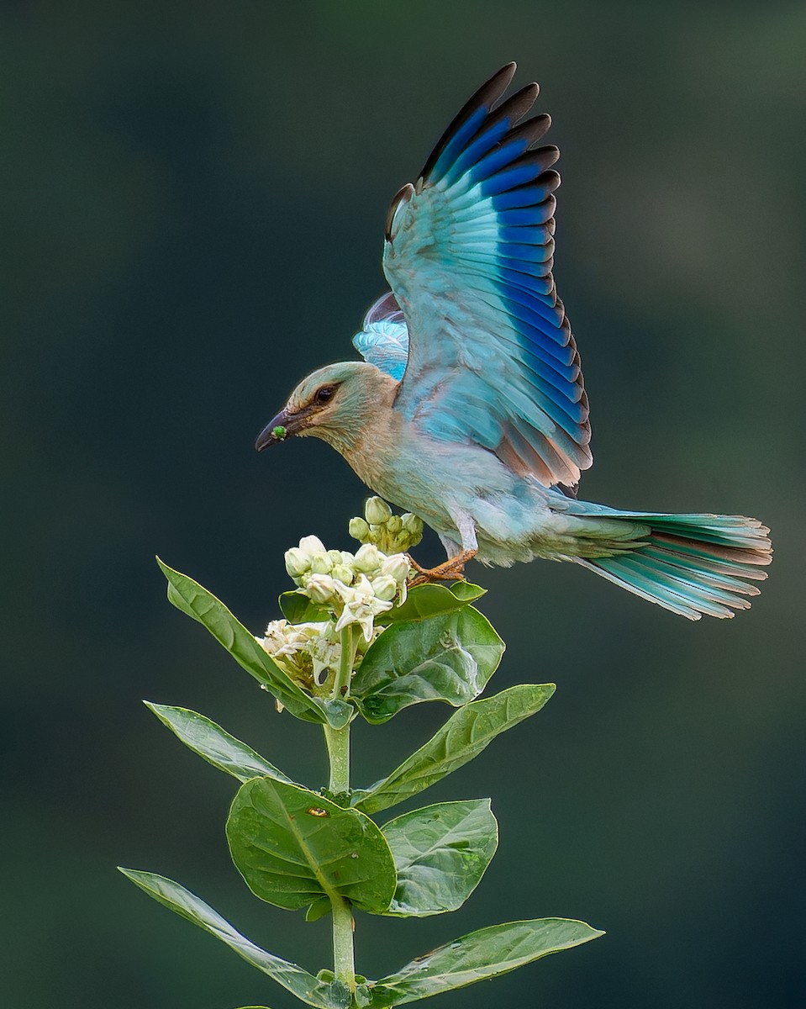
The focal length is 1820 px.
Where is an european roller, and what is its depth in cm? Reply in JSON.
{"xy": [498, 382], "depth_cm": 107.9}
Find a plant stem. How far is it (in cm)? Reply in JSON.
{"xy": [342, 786], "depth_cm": 81.3}
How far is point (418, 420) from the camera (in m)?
1.081
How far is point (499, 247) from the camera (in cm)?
103.3
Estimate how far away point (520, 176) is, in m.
1.019
